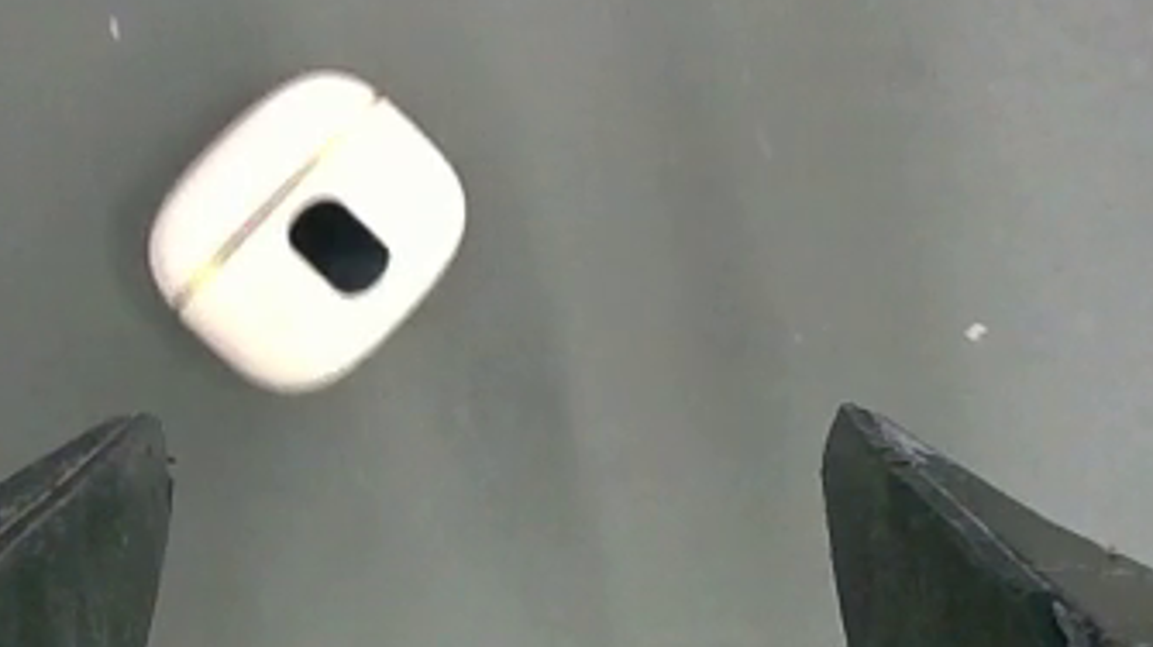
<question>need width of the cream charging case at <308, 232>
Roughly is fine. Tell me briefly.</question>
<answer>From the image, the width of the cream charging case at <308, 232> is estimated at 53mm.</answer>
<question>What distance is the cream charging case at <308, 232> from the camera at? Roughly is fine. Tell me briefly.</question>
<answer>From the lens, the cream charging case at <308, 232> is about 232mm away.</answer>
